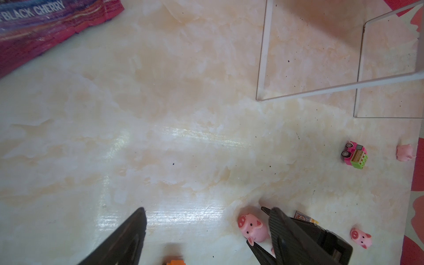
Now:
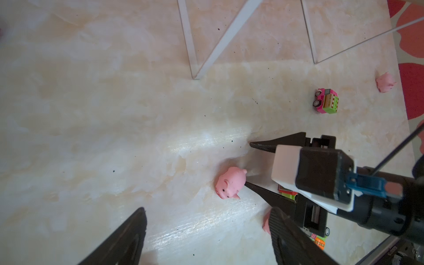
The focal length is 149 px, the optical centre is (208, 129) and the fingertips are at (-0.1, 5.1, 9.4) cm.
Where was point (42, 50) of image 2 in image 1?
[147, 37]
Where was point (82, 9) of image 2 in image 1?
[188, 8]
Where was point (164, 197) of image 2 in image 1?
[205, 199]
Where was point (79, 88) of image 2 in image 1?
[167, 81]
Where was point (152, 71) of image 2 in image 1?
[226, 83]
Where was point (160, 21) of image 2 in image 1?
[245, 39]
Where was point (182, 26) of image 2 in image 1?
[261, 49]
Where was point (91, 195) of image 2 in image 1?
[151, 179]
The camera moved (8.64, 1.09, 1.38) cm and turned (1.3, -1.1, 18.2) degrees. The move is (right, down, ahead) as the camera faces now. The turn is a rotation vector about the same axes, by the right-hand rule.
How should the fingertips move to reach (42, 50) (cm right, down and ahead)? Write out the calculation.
Match in image 1: (147, 37)
Lens distortion: small
Without the rotation = (147, 37) rotated by (-1.3, 1.1, -18.2) degrees = (126, 65)
Parallax in x = 126 − 42 = 84 px
Pixels from centre = 126 − 208 = -82 px
Depth = (focal length × move right − pixels from centre × move ahead) ÷ parallax = (149 × 8.64 − (-82) × 1.38) ÷ 84 = (1287.36 − (-113.16)) ÷ 84 = 1400.52 ÷ 84 = 16.7 cm
Right of the camera ≈ -18.7 cm
Down from the camera ≈ -8.3 cm
From the fingertips = (right, down, depth) − fingertips = (-18.7, -8.3, 16.7) − (-0.1, 5.1, 9.4) = (-18.6, -13.4, 7.3) cm
Between the fingers? no
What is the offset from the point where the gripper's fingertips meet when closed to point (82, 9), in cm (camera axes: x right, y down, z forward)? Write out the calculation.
Match in image 1: (188, 8)
Lens distortion: small
Without the rotation = (188, 8) rotated by (-1.3, 1.1, -18.2) degrees = (156, 26)
Parallax in x = 156 − 82 = 74 px
Pixels from centre = 156 − 208 = -52 px
Depth = (focal length × move right − pixels from centre × move ahead) ÷ parallax = (149 × 8.64 − (-52) × 1.38) ÷ 74 = (1287.36 − (-71.76)) ÷ 74 = 1359.12 ÷ 74 = 18.4 cm
Right of the camera ≈ -15.6 cm
Down from the camera ≈ -13.9 cm
From the fingertips = (right, down, depth) − fingertips = (-15.6, -13.9, 18.4) − (-0.1, 5.1, 9.4) = (-15.5, -19.0, 9.0) cm
Between the fingers? no
